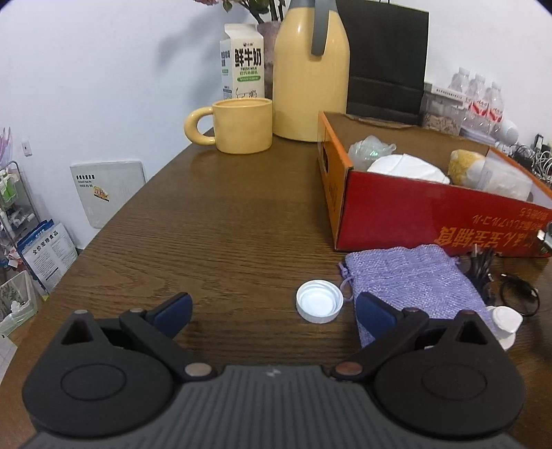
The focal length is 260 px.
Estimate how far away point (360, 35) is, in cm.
41.6
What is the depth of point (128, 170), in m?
0.81
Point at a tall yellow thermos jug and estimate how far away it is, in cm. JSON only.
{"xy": [311, 76], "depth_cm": 36.3}
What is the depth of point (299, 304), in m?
0.16
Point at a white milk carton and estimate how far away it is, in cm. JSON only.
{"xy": [243, 64], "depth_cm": 43.5}
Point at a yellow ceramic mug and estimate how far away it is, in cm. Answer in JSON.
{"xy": [242, 124], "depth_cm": 35.6}
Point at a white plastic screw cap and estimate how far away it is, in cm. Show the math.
Position in the image: (319, 301)
Opposite edges: (295, 301), (343, 301)
Apparent size = 343 − 295 = 48 px
Actual size ≈ 3.1 cm
Distance = focal length × actual size / apparent size = 260 × 3.1 / 48 = 16.8 cm
